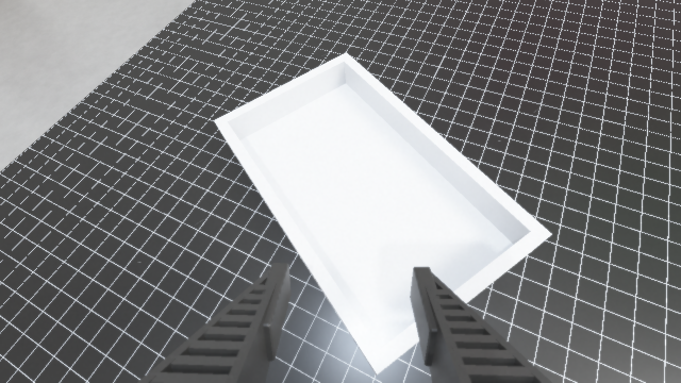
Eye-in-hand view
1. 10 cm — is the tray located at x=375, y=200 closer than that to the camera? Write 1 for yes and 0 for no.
0
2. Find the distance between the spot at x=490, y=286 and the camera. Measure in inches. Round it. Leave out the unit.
7
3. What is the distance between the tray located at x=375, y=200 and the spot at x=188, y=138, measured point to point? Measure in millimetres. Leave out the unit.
146
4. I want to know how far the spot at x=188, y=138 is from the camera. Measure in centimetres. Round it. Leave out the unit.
24
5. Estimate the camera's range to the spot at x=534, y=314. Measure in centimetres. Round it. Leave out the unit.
16
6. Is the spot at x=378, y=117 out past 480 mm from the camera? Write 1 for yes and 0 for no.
0
